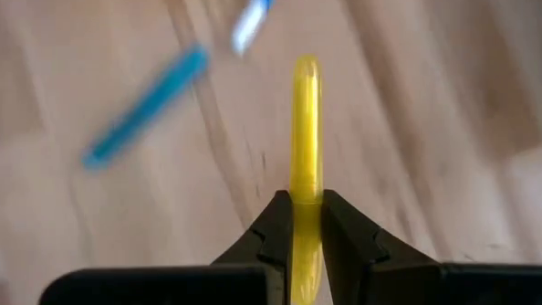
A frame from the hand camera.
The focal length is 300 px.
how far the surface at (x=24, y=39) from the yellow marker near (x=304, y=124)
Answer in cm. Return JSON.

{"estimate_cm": 17.3}

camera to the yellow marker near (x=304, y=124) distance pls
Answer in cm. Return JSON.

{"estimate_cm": 9.6}

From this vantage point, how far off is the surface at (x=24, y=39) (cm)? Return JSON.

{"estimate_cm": 16.7}

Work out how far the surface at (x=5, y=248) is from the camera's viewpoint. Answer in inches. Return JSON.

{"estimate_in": 6.2}

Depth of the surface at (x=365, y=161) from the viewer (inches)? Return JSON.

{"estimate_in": 6.4}

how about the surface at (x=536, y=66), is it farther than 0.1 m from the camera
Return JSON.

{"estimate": true}

